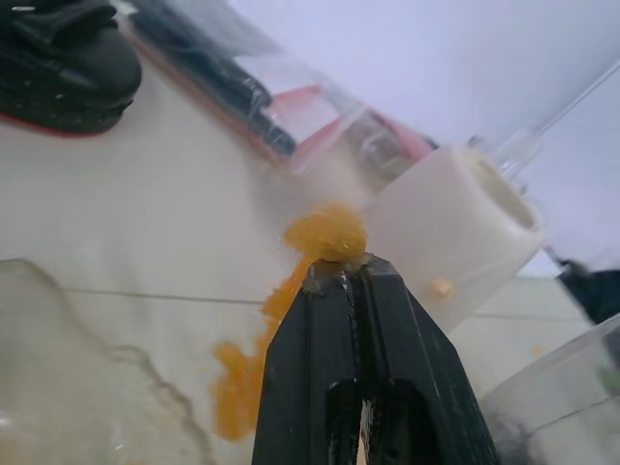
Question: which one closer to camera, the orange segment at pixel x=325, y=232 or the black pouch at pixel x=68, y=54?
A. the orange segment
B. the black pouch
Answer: A. the orange segment

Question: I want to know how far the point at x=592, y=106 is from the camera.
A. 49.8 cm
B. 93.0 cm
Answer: B. 93.0 cm

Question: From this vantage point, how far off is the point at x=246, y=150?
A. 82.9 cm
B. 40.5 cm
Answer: B. 40.5 cm

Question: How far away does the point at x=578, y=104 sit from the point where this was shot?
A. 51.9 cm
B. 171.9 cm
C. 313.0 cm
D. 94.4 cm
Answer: D. 94.4 cm

